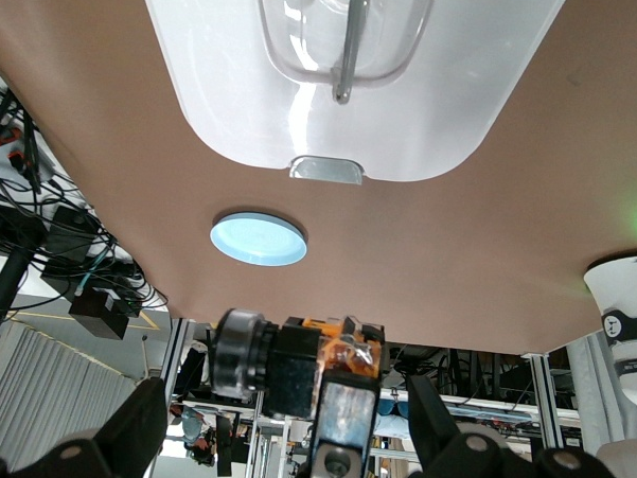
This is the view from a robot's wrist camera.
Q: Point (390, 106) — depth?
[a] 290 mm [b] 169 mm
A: [a]
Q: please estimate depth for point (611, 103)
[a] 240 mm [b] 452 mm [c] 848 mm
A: [b]
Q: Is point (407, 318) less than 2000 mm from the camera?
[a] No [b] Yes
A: [b]
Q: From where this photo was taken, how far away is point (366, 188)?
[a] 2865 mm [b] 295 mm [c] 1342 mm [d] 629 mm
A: [d]
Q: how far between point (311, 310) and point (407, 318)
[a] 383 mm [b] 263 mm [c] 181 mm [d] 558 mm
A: [b]
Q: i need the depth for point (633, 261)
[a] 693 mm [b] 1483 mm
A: [a]
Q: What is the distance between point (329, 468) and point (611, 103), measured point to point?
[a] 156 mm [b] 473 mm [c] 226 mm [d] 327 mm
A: [b]
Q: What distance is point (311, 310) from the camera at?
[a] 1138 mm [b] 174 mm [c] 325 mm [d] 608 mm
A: [a]
